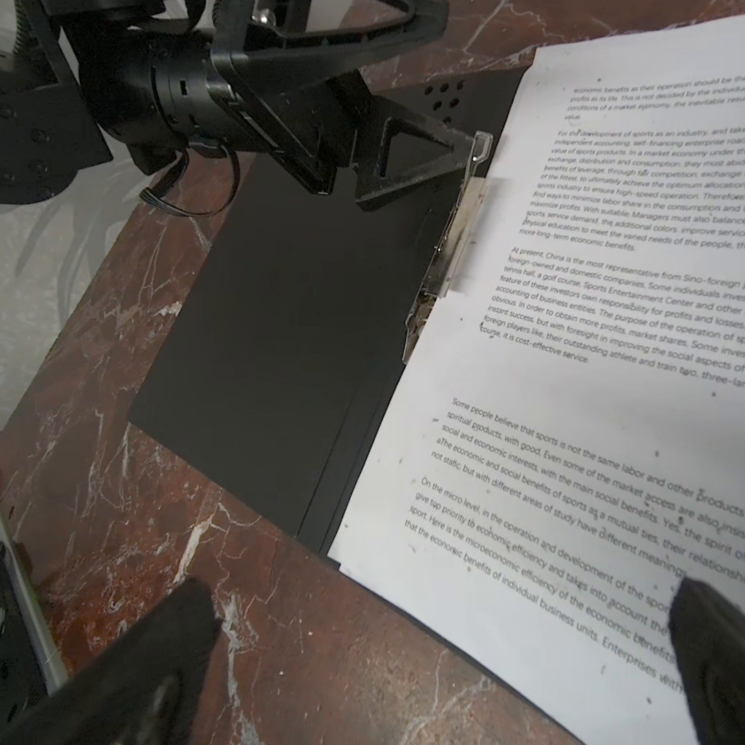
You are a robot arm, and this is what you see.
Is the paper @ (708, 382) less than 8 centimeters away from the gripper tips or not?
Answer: no
